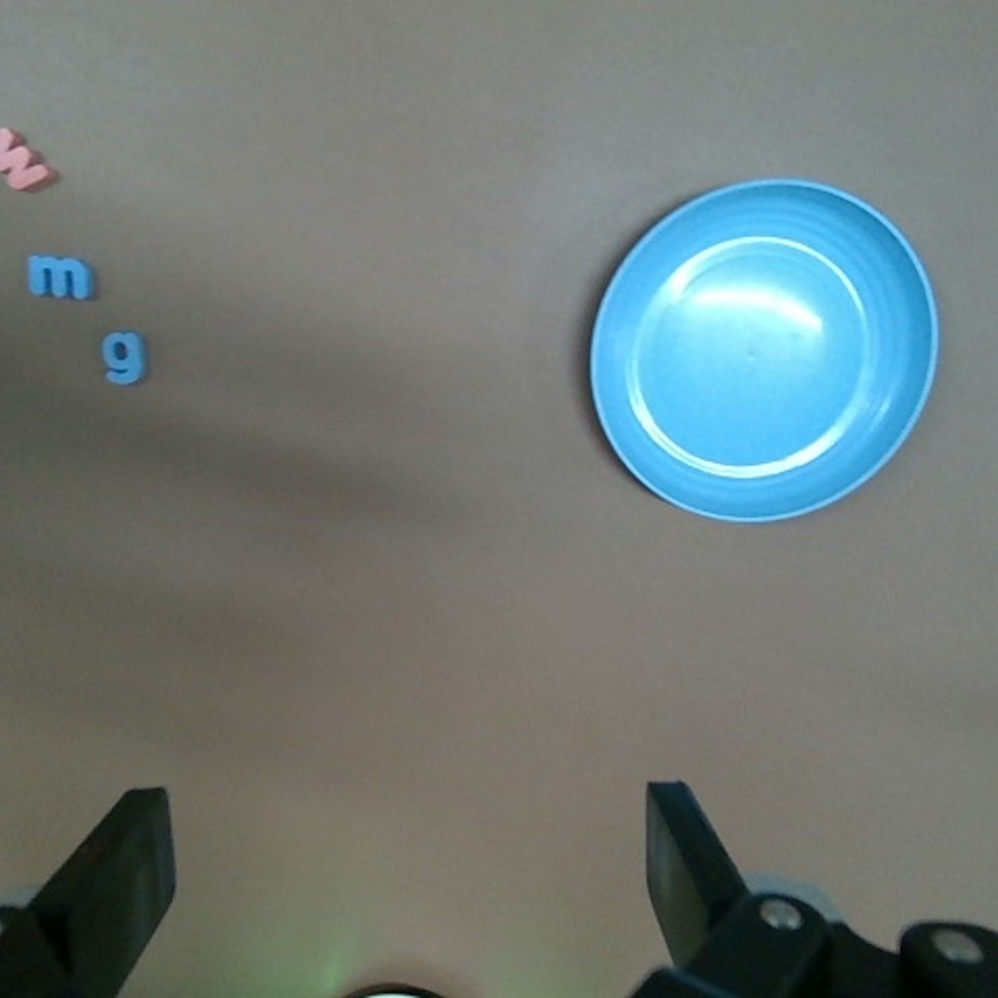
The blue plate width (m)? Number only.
0.197
